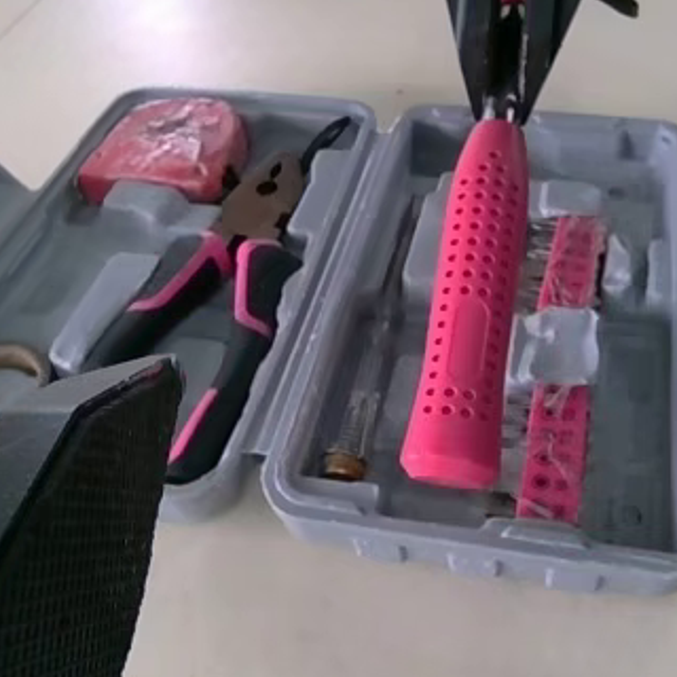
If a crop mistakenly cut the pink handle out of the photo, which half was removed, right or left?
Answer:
right
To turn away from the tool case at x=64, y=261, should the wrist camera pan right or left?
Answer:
right
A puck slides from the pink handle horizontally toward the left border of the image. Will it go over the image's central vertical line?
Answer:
yes
